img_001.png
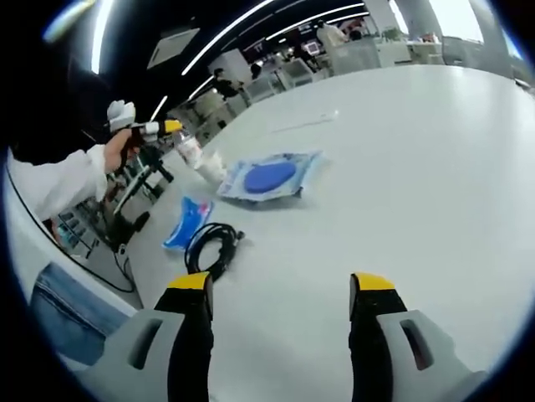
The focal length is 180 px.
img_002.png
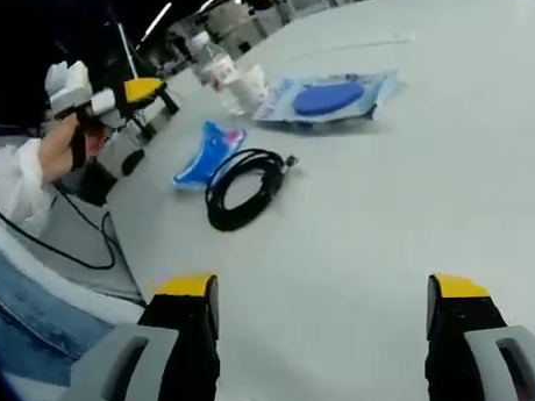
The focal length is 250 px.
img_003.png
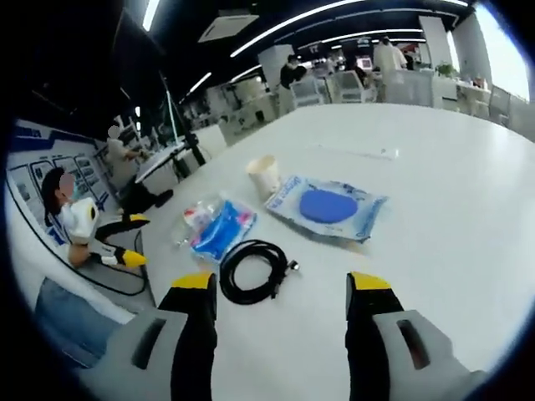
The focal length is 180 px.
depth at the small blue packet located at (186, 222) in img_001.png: 33 centimeters.
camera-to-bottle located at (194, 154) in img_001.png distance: 37 centimeters.
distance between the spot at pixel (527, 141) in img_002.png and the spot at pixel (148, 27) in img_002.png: 602 centimeters.
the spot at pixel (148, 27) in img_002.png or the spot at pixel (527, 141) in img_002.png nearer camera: The spot at pixel (527, 141) in img_002.png.
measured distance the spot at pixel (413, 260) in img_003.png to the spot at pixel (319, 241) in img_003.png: 15 centimeters.
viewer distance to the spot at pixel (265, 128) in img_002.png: 37 centimeters.
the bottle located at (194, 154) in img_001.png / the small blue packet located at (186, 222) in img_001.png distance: 16 centimeters.
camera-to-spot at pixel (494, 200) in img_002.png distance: 12 centimeters.
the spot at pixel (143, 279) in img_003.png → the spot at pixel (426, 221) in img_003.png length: 59 centimeters.
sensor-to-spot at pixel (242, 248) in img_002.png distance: 24 centimeters.
